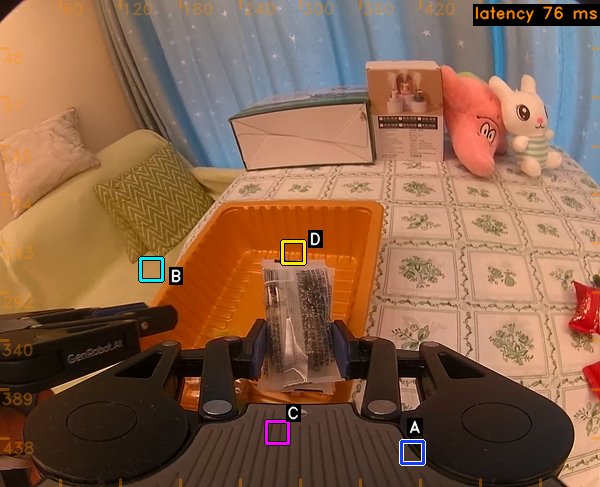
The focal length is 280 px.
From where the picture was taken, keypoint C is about 2 inches away.
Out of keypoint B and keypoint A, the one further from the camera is keypoint B.
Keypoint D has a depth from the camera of 15 inches.
